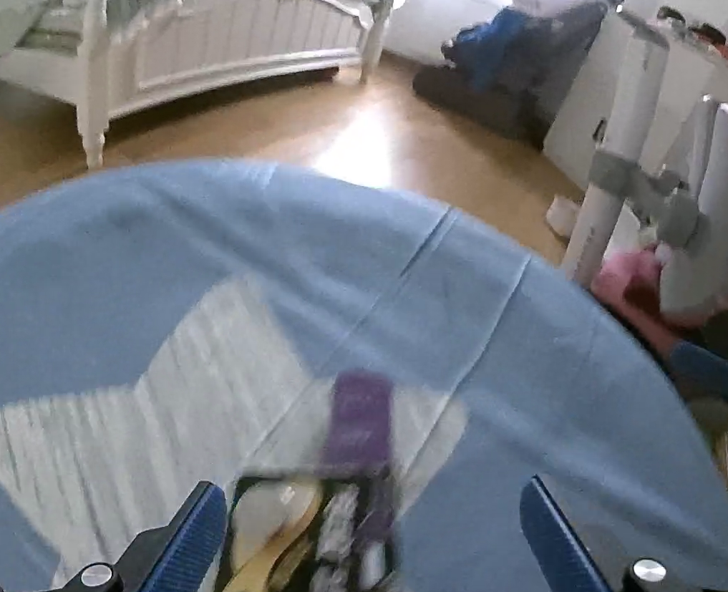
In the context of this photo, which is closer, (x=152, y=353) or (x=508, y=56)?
(x=152, y=353)

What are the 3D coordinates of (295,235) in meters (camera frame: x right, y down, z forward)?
(-0.037, -0.034, 0.239)

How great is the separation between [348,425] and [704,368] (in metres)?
0.188

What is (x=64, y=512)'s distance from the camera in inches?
4.23

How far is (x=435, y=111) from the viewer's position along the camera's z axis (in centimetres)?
244.4

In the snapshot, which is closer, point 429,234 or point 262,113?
point 429,234

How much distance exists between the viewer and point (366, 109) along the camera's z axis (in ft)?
6.969

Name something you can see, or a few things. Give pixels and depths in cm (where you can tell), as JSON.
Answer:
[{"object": "blue tablecloth", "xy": [95, 291], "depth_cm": 17.4}, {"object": "wooden floor", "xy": [254, 128], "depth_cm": 164.1}, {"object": "white bed", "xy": [211, 27], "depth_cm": 131.5}, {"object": "black food package", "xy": [310, 560]}]

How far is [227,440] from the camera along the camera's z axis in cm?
14.8

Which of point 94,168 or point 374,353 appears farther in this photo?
point 94,168

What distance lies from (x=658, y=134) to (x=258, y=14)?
189.3 cm

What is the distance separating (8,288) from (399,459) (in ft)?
0.637

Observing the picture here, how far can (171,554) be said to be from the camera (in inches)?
2.85

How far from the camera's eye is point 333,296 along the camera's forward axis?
0.714 feet

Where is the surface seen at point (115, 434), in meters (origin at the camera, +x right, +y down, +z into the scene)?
(-0.090, 0.046, 0.134)

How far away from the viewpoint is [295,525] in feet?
0.381

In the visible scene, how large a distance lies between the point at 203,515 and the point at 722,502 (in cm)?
28.5

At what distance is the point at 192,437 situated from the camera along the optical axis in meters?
0.144
